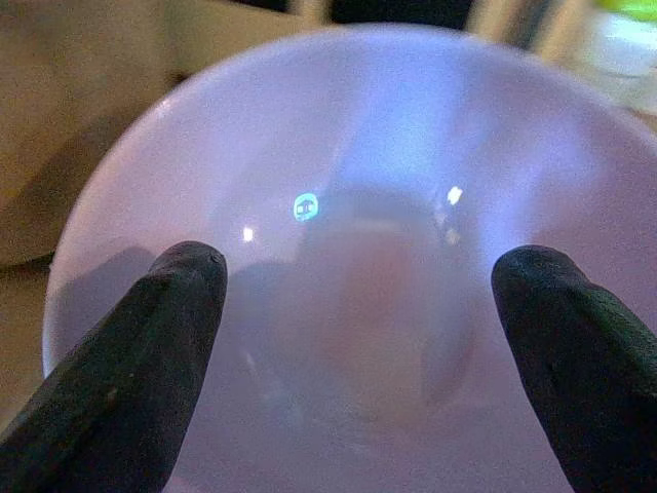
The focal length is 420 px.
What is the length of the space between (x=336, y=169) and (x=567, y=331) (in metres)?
0.10

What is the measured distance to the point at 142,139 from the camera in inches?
4.38

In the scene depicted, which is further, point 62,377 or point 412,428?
point 412,428

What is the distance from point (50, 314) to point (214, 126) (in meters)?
0.07

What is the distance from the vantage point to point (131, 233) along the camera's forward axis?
0.366 feet

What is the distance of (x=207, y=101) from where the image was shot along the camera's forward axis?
0.392 feet

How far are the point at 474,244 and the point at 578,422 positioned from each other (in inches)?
3.48

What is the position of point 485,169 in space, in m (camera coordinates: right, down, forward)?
(0.054, -0.028, 0.144)

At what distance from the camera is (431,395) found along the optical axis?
133 mm

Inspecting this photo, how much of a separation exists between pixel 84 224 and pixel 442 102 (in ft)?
0.37

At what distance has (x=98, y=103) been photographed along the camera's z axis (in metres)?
0.13

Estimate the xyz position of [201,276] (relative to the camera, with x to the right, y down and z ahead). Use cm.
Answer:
(-2.7, 0.6, 8.4)

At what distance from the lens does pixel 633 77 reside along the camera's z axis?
0.25 m

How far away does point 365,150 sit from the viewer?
0.15m

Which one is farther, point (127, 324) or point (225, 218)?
point (225, 218)

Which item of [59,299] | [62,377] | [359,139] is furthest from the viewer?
[359,139]

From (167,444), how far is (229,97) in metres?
0.10

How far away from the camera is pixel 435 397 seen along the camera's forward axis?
0.13m

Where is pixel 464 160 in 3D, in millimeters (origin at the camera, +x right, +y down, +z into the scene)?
(47, -31, 145)

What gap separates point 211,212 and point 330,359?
63 millimetres

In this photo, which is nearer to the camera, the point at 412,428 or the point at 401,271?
the point at 412,428

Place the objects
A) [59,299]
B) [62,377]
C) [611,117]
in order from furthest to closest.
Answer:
[611,117] > [59,299] > [62,377]

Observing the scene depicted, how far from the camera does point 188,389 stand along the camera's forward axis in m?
0.07
